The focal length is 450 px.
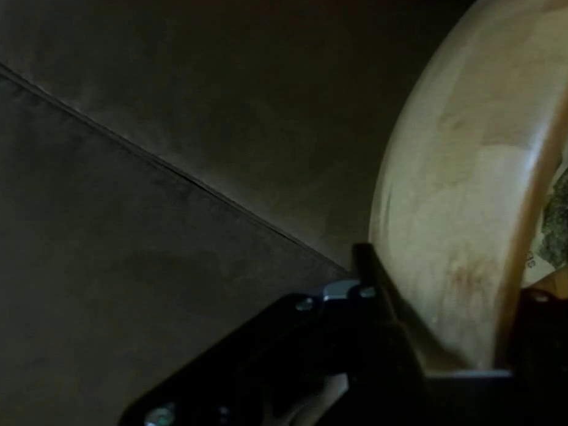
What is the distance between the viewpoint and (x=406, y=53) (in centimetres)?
47.5

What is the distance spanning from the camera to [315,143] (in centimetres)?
50.0

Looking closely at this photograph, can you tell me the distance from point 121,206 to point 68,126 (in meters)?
0.093

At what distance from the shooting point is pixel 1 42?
42.4 centimetres

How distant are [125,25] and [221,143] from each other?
140 millimetres

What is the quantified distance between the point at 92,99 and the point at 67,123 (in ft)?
0.115

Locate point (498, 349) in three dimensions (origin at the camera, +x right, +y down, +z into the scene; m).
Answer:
(0.050, 0.032, 0.102)

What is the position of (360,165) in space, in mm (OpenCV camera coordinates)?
(90, -56, 521)

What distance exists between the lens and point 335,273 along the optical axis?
58.0 cm

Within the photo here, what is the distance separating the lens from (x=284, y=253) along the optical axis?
552mm

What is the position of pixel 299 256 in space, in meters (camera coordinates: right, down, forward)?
(0.020, 0.054, 0.560)

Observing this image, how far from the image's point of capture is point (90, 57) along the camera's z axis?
1.426 feet

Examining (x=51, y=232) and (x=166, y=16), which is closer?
(x=166, y=16)

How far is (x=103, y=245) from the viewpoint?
0.487 m

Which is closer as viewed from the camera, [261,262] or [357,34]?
[357,34]

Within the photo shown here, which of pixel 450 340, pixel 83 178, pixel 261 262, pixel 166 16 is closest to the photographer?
pixel 450 340

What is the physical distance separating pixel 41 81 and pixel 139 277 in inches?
8.54

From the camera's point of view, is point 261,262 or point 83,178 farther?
point 261,262

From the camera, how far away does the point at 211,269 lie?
0.528 m

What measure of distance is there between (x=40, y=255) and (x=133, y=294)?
100mm

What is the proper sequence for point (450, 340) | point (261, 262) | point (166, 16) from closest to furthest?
point (450, 340) → point (166, 16) → point (261, 262)

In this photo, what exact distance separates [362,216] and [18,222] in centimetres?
37.0

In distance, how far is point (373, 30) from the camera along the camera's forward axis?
1.501ft
